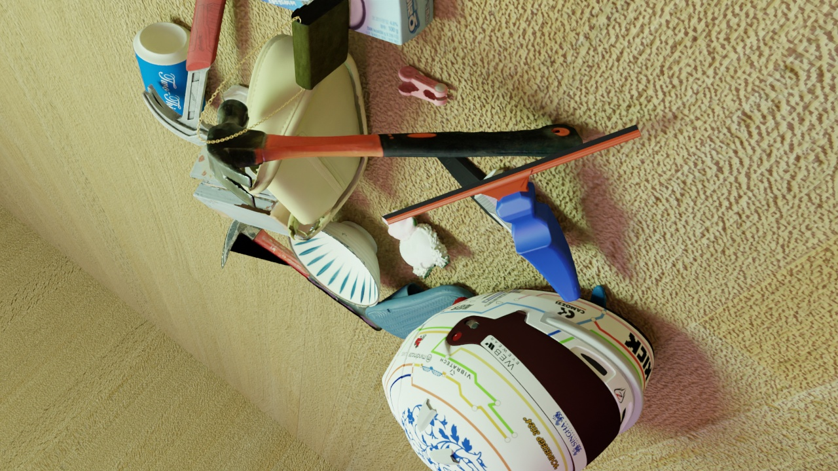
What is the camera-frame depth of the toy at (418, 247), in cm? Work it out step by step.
Opposite edges: (394, 222), (425, 277)
Physical size across the view ≈ 8.6 cm
Size in pixels = √((425 − 394)² + (277 − 222)²) = 63 px
Focal length ≈ 600 px
Distance = focal length × physical size / size in pixels = 600 × 8.6 / 63 = 81.9 cm
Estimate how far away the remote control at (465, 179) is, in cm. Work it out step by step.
Opposite edges: (441, 157), (507, 227)
Physical size across the view ≈ 11.1 cm
Size in pixels = √((507 − 441)² + (227 − 157)²) = 96 px
Distance = focal length × physical size / size in pixels = 600 × 11.1 / 96 = 69.4 cm
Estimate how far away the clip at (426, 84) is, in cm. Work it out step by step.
Opposite edges: (398, 75), (448, 91)
Physical size across the view ≈ 5.4 cm
Size in pixels = √((448 − 398)² + (91 − 75)²) = 52 px
Distance = focal length × physical size / size in pixels = 600 × 5.4 / 52 = 62.3 cm
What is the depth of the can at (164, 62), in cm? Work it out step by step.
Opposite edges: (177, 24), (173, 110)
Physical size across the view ≈ 12.3 cm
Size in pixels = √((177 − 173)² + (110 − 24)²) = 86 px
Distance = focal length × physical size / size in pixels = 600 × 12.3 / 86 = 85.8 cm
